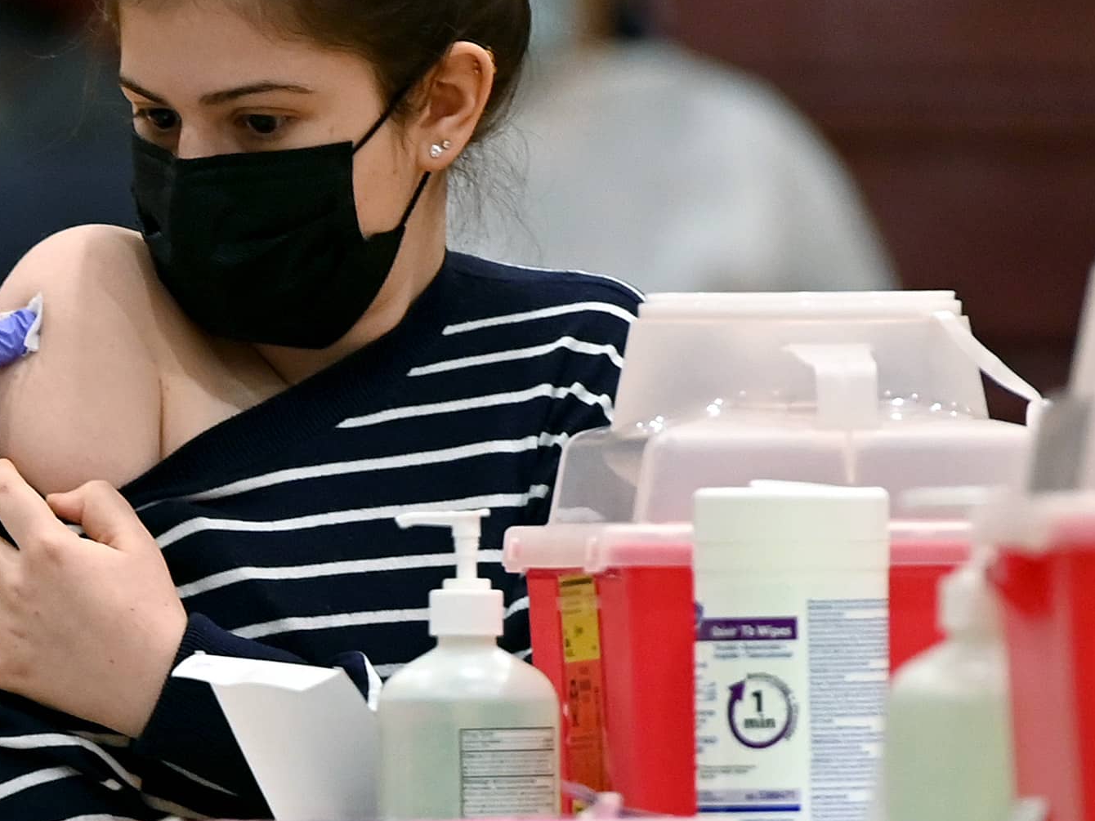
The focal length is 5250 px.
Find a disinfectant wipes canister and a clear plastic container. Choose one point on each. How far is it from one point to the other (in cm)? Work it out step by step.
Disinfectant wipes canister: pixel (789, 668), depth ≈ 224.1 cm
Clear plastic container: pixel (793, 404), depth ≈ 245.9 cm
Gap in the image plane ≈ 12.8 cm
Depth gap = 245.9 − 224.1 = 21.8 cm
Total distance = √(gap in the image plane² + depth gap²) = √(12.8² + 21.8²) = 25.3 cm
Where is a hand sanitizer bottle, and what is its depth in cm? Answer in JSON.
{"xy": [949, 789], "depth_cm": 214.3}
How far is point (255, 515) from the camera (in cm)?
261.5
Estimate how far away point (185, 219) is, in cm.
260.9
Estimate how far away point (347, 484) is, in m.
2.623
